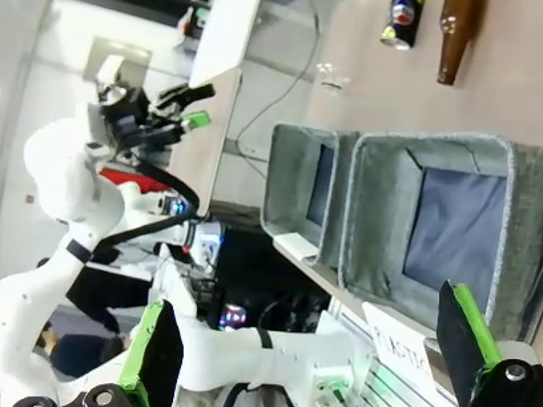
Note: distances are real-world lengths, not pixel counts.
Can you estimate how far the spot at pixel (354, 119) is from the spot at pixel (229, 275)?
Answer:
1375 mm.
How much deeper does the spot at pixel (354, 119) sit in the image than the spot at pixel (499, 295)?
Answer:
502 mm.
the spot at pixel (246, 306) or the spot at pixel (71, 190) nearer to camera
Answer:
The spot at pixel (71, 190).
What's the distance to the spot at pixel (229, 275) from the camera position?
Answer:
2147 mm.
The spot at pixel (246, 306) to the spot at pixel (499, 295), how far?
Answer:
2239 mm.
